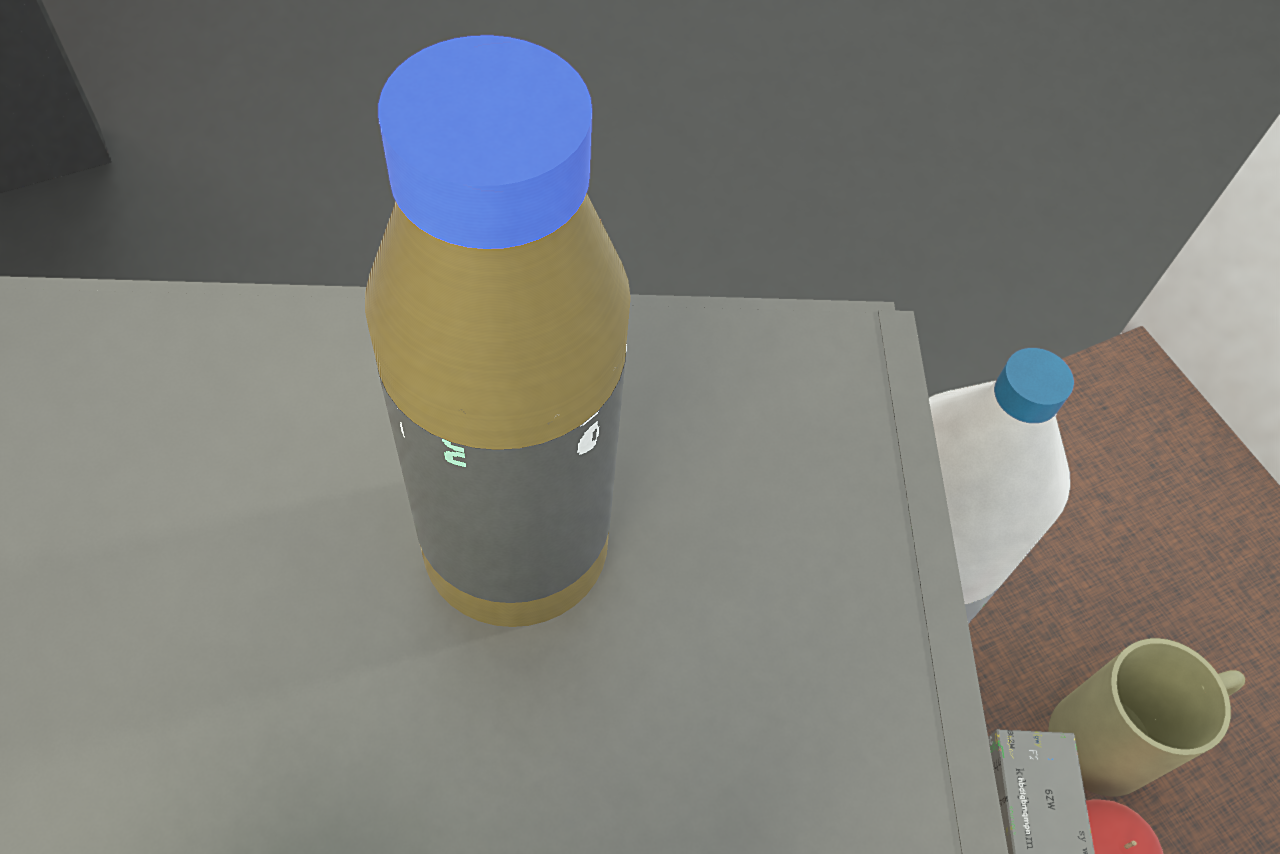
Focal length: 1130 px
How far back from the lens is the spot at (x=644, y=289)? Report lengths in meters. Use a full sentence.
The z-distance from the camera to the spot at (x=644, y=289) is 1.669 m.
closest to cam between the spot at (x=623, y=430) and the bottle at (x=499, y=326)? Use a full sentence.
Of the spot at (x=623, y=430) and the bottle at (x=499, y=326), the shallower in depth is the bottle at (x=499, y=326).
depth from camera for the mug at (x=1156, y=705)
Report lengths in meters. Use a full sentence.
The mug at (x=1156, y=705) sits 0.716 m from the camera.
Which one is closer to the lens, the spot at (x=364, y=467) or the spot at (x=1184, y=655), in this image? Use a full sentence.
Weighing the spot at (x=364, y=467) against the spot at (x=1184, y=655) for camera distance, the nearer is the spot at (x=364, y=467).
